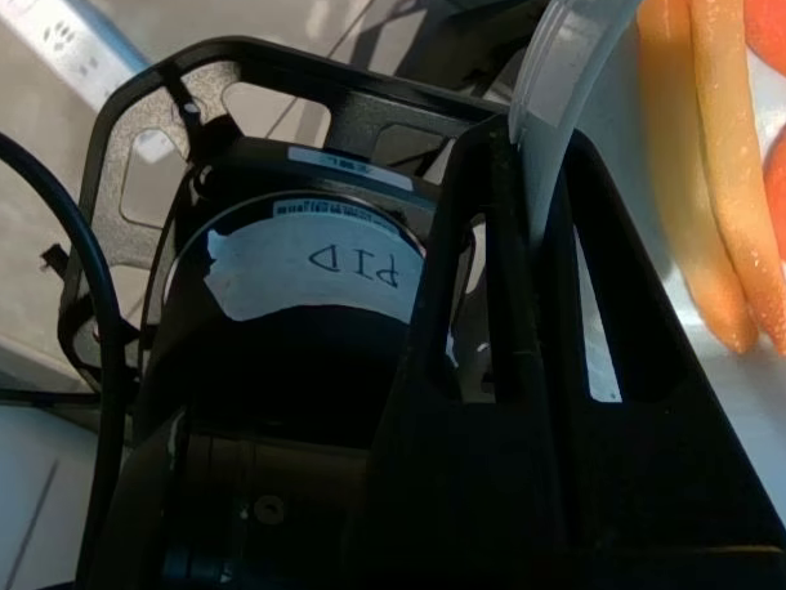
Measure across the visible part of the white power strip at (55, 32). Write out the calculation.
True size ≈ 6.6 cm
Endpoints: (35, 53), (87, 0)
Size in pixels = √((87 - 35)² + (53 - 0)²) = 74 px
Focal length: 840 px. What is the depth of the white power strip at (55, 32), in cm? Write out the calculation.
Depth = focal length · true size / size in pixels = 840 · 6.6 / 74 = 74.9 cm
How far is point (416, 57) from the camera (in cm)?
79.6
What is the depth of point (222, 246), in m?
0.245
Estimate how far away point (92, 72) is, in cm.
74.9
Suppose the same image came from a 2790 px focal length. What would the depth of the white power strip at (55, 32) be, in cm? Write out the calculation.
Depth = focal length · true size / size in pixels = 2790 · 6.6 / 74 = 248.8 cm
